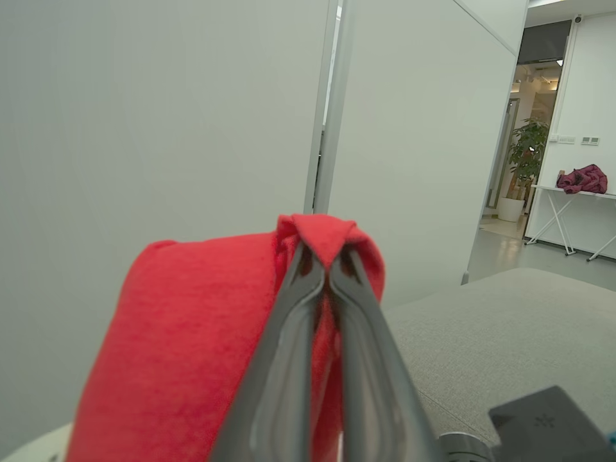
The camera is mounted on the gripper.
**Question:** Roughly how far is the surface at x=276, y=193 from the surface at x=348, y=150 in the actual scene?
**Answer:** 244 millimeters.

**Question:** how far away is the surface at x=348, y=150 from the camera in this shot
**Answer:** 829 millimeters.

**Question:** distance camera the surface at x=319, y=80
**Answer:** 722 millimeters.

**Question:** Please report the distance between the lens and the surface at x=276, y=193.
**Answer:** 729 millimeters.

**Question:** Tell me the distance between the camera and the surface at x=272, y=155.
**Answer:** 697 millimeters.

